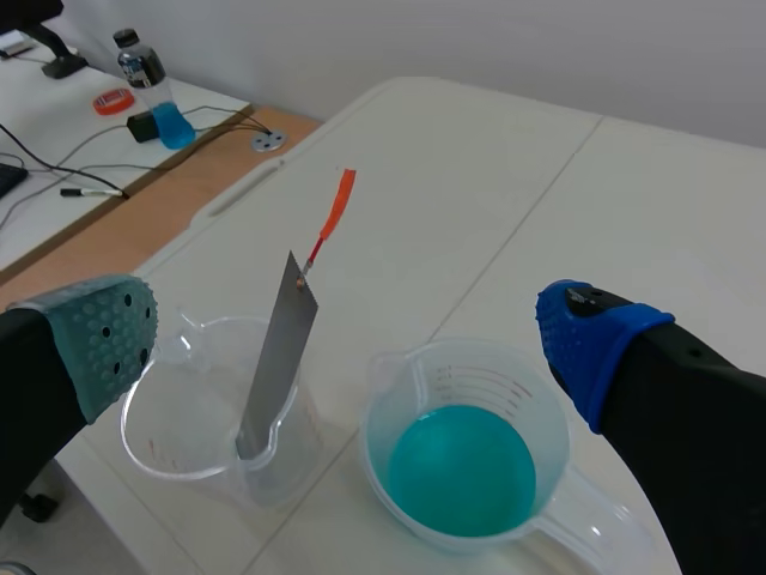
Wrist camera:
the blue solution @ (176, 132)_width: 60 mm
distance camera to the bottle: 830 mm
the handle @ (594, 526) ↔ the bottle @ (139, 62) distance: 968 mm
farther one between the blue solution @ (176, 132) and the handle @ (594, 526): The blue solution
